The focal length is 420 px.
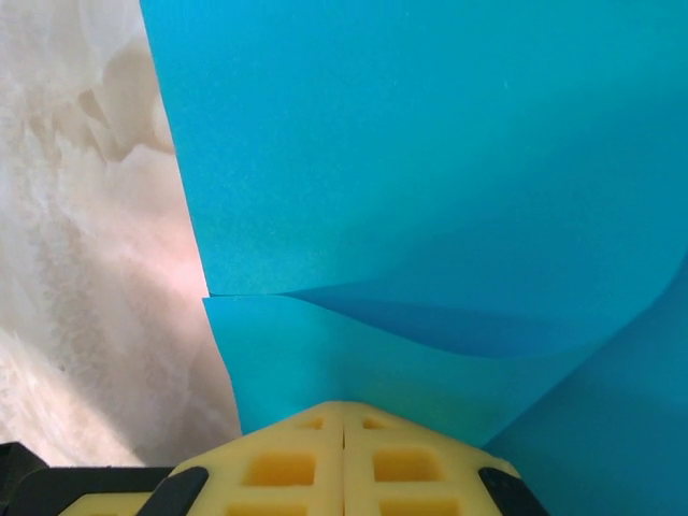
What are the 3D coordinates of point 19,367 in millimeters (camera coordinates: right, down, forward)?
(-164, 53, 211)

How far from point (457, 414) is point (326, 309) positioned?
0.030 meters

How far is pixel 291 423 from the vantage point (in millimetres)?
79

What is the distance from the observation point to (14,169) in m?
0.159

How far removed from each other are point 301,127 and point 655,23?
0.051m

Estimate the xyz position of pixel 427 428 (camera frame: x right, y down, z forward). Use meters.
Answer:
(0.015, 0.030, 0.076)

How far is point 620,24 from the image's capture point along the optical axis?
0.158ft

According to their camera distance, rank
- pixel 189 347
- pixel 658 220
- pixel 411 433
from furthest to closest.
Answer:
1. pixel 189 347
2. pixel 411 433
3. pixel 658 220

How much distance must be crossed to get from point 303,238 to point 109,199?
0.261ft

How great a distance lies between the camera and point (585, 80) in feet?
0.166

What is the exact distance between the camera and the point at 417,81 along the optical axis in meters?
0.061

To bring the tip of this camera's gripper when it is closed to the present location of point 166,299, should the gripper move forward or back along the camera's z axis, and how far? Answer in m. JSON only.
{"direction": "forward", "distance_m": 0.029}

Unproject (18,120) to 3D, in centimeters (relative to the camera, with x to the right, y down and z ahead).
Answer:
(-11.5, -5.0, 14.7)

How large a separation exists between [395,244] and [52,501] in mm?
99

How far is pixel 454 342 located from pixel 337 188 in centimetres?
3.3

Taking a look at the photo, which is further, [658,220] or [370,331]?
[370,331]

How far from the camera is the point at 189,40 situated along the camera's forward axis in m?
0.086

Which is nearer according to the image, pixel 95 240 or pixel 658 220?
pixel 658 220

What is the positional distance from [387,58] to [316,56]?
0.013 m

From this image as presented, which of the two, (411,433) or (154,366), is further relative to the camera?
(154,366)

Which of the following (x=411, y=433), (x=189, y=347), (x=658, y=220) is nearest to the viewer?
(x=658, y=220)

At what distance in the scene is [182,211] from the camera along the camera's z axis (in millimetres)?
109

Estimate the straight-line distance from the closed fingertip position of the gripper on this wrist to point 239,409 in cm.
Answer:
3.3

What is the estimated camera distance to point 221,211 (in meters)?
0.092

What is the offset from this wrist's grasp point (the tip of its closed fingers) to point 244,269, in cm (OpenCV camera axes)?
(-2.3, -3.4, 0.0)

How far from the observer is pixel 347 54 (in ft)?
0.215

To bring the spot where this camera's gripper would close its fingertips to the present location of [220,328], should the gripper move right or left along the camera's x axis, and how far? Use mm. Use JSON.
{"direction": "left", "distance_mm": 31}
